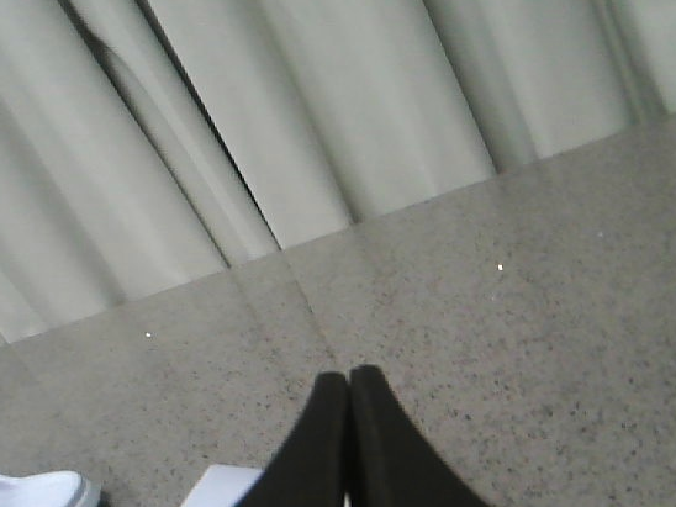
[request] Distance of point 554,109 from the lens?
Options: 1.273 m | 0.602 m | 0.285 m | 2.690 m
[reply] 0.602 m
[request] Tell me how far it is between point 142,288 and point 220,445.
Options: 0.282 m | 0.448 m | 0.712 m
[reply] 0.448 m
[request] does point 392,470 sit further than 0.11 m away from the lens
Options: Yes | No
[reply] No
[request] Estimate the real-world distance between point 392,470 and point 175,100.
Options: 0.410 m | 0.645 m
[reply] 0.645 m
[request] What's nearer the camera in this picture, point 175,100 or point 275,390?
Options: point 275,390 | point 175,100
[reply] point 275,390
[request] Which is more close to camera, point 232,91 or point 220,445?
Options: point 232,91 | point 220,445
[reply] point 220,445
